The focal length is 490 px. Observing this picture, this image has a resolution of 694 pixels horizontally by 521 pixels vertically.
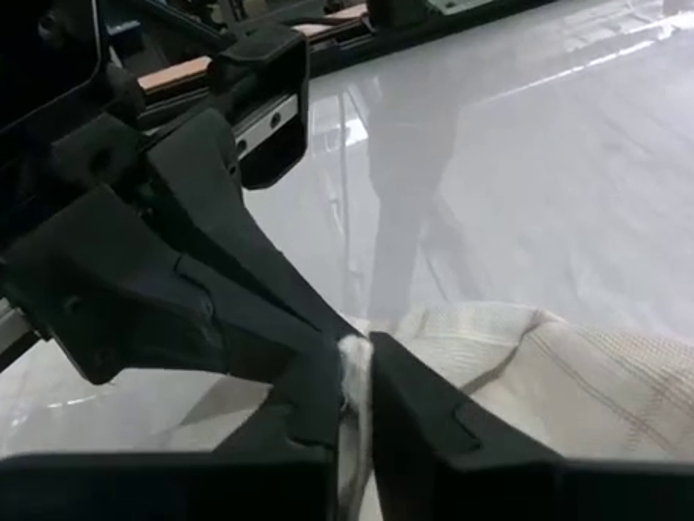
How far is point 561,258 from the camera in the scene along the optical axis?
0.229m

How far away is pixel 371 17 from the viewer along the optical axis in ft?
1.506

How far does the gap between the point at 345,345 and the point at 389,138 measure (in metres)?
0.266

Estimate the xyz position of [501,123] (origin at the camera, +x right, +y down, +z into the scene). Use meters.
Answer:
(0.098, -0.087, 0.323)

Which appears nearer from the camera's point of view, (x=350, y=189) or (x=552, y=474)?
(x=552, y=474)

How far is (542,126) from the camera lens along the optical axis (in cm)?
31.1

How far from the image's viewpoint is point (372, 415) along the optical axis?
3.66 inches

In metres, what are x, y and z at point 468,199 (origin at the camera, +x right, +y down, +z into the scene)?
(0.066, -0.033, 0.276)

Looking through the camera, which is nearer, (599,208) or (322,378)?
(322,378)

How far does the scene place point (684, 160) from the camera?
0.259 meters

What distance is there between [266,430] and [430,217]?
0.723 ft

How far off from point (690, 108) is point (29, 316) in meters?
0.337

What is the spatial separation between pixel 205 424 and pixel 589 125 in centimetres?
26.9

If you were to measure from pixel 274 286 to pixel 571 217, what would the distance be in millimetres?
179

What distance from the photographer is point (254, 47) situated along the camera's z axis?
0.544 feet

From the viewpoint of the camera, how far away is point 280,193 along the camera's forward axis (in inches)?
12.78

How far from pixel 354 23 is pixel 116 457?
1.646 feet

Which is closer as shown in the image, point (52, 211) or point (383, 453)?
point (383, 453)

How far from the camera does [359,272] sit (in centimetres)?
25.2

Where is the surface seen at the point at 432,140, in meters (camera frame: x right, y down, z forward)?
(0.055, -0.079, 0.329)

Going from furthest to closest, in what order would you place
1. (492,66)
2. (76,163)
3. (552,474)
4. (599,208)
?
(492,66)
(599,208)
(76,163)
(552,474)

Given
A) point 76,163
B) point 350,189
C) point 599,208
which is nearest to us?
point 76,163

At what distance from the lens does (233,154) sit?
14.7 centimetres
